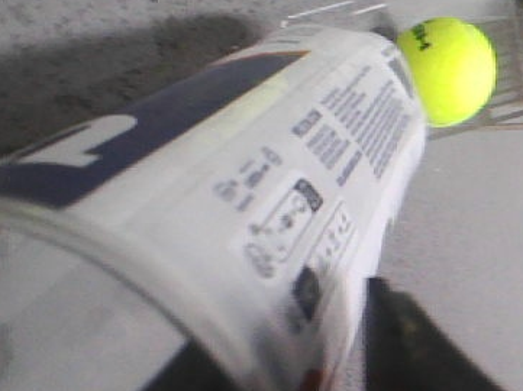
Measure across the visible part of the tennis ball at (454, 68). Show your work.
True size ≈ 6.2 cm
Edge pixels: (434, 19), (473, 114)
Size in pixels = √((473 − 434)² + (114 − 19)²) = 103 px
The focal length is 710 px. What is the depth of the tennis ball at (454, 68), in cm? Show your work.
Depth = focal length × true size / size in pixels = 710 × 6.2 / 103 = 42.7 cm
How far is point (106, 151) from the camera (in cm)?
10.8
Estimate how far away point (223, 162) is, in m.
0.12
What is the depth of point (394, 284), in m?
0.39
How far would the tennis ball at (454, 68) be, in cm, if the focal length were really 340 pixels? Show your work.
Depth = focal length × true size / size in pixels = 340 × 6.2 / 103 = 20.5 cm
